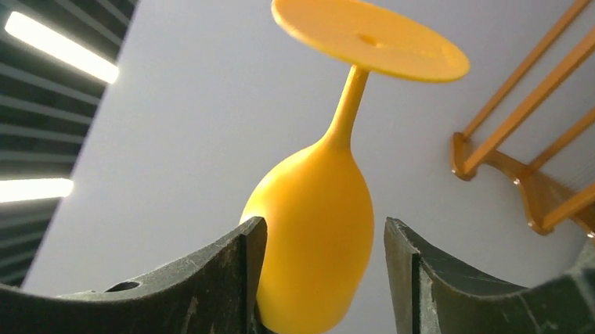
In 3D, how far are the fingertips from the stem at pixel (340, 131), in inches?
Something like 1.7 in.
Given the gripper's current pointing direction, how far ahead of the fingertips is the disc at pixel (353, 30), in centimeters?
3.7 cm from the fingertips.
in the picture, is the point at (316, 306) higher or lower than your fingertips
In the picture, the point at (316, 306) appears lower than the fingertips.
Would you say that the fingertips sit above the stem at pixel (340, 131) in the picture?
No.
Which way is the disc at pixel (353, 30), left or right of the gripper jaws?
Right, as far as I can tell.
